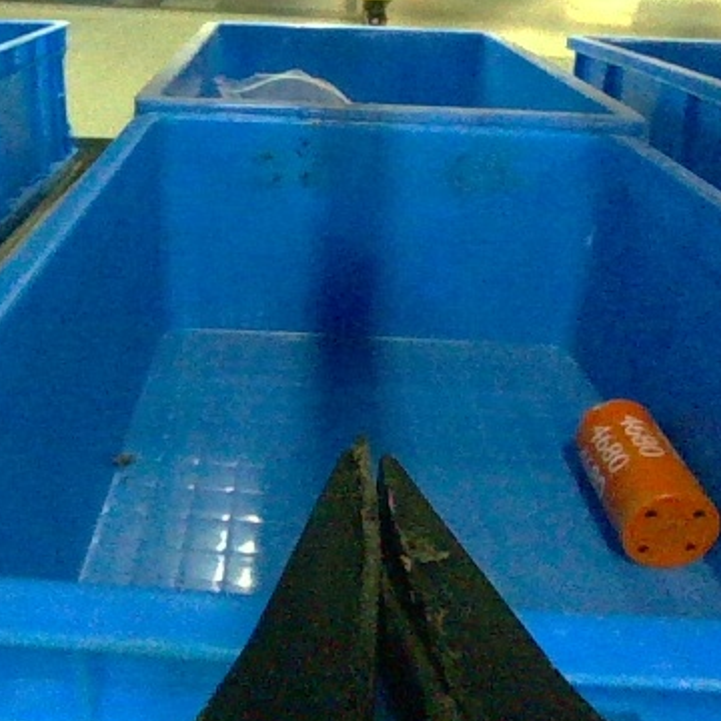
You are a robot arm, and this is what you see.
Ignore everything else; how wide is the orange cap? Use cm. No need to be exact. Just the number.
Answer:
4
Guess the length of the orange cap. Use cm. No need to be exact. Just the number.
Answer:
9
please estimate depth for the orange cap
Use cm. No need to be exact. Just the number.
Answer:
38
